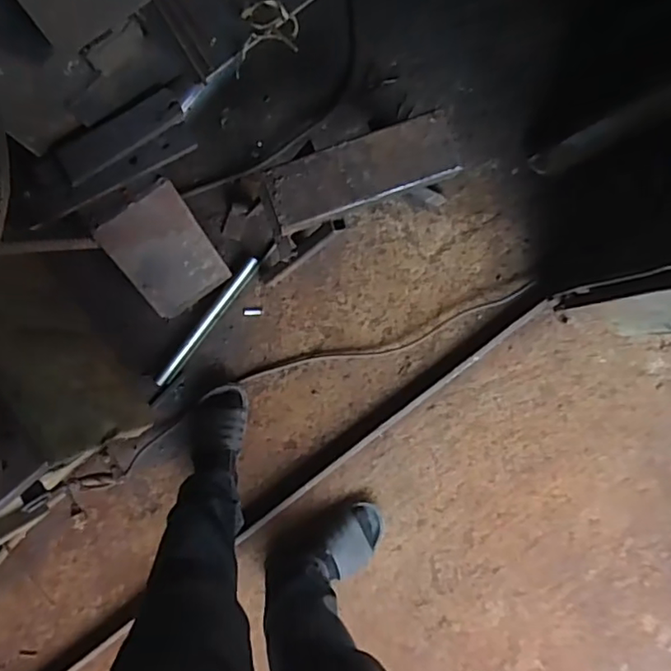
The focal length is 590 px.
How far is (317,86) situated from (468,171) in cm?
34.8

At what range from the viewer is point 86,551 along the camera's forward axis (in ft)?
3.707

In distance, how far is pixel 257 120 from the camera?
1175mm

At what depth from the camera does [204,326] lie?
116.0cm

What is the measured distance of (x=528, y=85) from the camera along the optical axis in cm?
120.0

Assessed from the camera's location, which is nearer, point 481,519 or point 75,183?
point 75,183

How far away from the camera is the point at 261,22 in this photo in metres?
0.763

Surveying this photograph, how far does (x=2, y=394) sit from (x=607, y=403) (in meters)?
1.106

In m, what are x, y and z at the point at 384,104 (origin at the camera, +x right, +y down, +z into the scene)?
(0.097, -0.486, 1.239)

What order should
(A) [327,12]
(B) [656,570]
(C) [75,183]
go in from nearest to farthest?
(C) [75,183], (A) [327,12], (B) [656,570]

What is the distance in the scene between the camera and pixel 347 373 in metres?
1.186

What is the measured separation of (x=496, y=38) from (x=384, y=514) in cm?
95.4

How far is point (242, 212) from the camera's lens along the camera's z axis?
1.148m

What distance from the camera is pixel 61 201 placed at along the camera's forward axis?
2.929ft

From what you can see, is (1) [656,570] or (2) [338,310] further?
(1) [656,570]

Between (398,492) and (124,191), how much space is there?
76.9 cm

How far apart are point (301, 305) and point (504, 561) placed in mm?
656

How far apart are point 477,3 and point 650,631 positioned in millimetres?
1310

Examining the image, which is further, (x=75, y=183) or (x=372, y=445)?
(x=372, y=445)

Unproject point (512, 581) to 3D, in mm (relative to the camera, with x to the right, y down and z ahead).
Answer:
(342, 490, 1279)

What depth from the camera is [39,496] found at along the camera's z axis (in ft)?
2.872

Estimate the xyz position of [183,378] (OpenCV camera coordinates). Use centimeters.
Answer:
(-31.1, 8.5, 116.1)

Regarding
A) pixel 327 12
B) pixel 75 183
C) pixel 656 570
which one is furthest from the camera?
pixel 656 570
